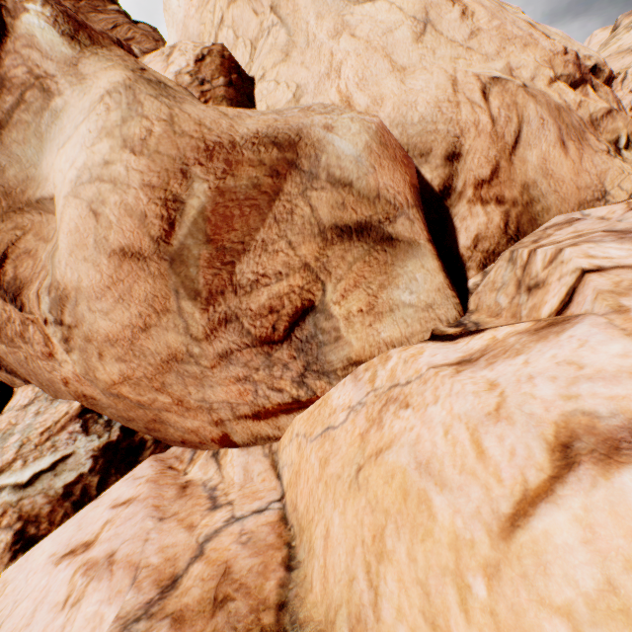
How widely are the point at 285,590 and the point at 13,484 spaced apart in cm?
620

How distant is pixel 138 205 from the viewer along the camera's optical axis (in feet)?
16.6

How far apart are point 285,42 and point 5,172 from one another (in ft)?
25.4

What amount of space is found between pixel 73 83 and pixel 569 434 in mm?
8957

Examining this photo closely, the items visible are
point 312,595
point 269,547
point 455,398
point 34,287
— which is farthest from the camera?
point 34,287

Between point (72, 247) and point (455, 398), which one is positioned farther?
point (72, 247)

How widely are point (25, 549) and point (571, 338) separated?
931cm

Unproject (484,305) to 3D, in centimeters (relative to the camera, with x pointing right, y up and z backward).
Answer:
(317, 20, -595)

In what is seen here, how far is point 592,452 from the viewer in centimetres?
191

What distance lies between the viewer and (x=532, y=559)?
1907 mm

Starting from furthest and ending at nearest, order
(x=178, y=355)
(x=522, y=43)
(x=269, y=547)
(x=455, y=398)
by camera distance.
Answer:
(x=522, y=43) → (x=178, y=355) → (x=269, y=547) → (x=455, y=398)

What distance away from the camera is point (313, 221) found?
6043 millimetres

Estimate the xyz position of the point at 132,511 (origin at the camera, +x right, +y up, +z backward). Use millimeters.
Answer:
(-3308, -3522, -5707)

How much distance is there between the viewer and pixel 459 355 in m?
4.04

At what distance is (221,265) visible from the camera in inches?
216

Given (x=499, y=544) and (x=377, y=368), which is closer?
(x=499, y=544)

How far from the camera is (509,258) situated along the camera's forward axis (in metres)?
5.80

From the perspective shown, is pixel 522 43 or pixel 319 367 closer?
pixel 319 367

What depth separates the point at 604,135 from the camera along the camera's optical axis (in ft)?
28.9

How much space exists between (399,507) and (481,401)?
1.22 meters

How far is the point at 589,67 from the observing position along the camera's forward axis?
1144cm

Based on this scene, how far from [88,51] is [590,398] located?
9.48 meters

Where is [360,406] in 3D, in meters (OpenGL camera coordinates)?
(0.67, -1.35, -4.73)
